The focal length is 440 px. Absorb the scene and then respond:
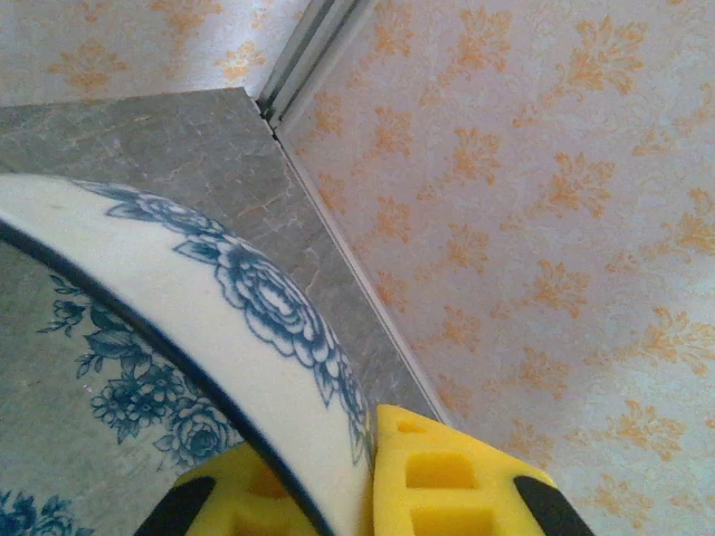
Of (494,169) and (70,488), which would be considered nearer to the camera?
(70,488)

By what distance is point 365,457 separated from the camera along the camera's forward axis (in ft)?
0.22

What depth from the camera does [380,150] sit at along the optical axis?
1.534 feet

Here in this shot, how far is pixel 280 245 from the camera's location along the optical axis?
432 mm

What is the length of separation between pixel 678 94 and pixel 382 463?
333mm

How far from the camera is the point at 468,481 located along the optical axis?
0.219ft

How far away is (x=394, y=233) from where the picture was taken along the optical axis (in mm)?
494

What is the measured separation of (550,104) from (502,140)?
0.05 m

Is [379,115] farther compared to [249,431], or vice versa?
[379,115]

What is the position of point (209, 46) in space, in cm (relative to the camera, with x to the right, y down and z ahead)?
(-14.3, -20.5, 40.6)

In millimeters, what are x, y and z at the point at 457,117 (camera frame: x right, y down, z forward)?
(87, -133, 396)

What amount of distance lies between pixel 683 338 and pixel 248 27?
461 mm

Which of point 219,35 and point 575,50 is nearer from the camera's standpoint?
point 575,50

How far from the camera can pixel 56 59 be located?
33.1 centimetres

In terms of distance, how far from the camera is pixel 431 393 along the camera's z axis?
518 millimetres

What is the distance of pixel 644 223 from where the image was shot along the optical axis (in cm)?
32.5

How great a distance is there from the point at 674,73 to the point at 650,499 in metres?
0.36

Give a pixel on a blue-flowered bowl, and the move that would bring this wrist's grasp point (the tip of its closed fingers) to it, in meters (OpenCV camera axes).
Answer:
(225, 303), offset (-0.018, -0.030, -0.036)
